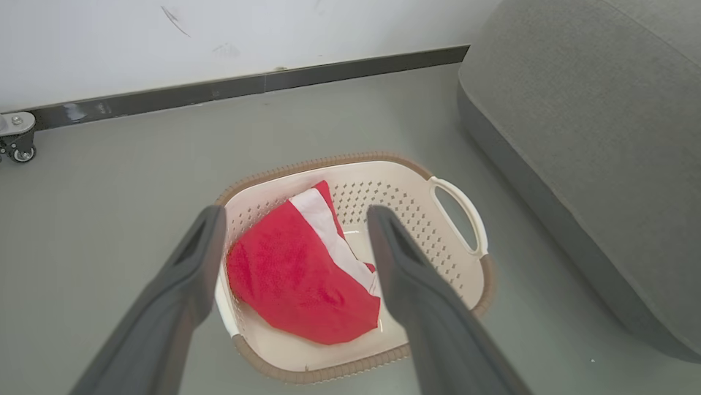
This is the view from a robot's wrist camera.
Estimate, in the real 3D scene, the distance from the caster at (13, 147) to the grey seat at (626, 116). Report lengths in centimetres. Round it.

They're about 86 cm apart.

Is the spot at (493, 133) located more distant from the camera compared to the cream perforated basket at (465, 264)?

yep

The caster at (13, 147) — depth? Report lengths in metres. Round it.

Approximately 0.50 m.

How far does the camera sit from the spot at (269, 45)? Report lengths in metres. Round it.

0.66 m.

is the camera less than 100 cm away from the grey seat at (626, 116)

yep

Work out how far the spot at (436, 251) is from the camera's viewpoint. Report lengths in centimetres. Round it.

That's 49 cm.

